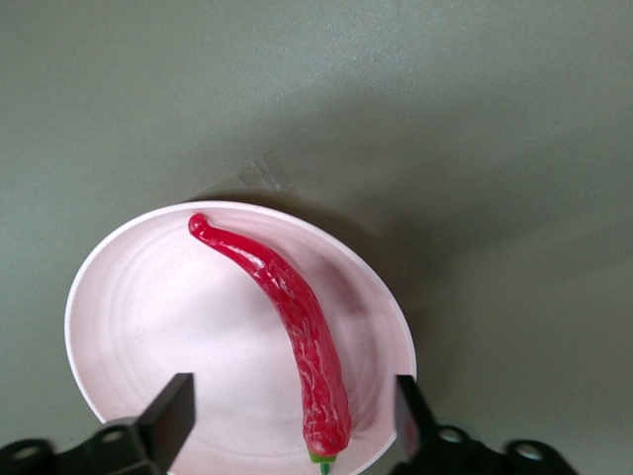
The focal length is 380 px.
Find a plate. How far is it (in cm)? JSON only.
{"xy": [159, 307], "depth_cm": 22.6}
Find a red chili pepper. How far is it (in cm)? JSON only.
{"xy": [326, 410], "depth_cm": 21.0}
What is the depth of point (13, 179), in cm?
21.3
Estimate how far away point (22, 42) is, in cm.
18.6
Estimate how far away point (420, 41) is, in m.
0.169
